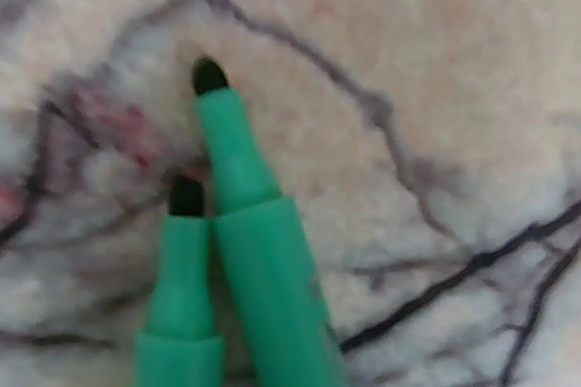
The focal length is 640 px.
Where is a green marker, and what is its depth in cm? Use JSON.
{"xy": [258, 227], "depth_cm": 10.0}
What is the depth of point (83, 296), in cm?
11.0
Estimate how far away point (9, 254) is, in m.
0.11
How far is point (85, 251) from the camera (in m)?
0.11
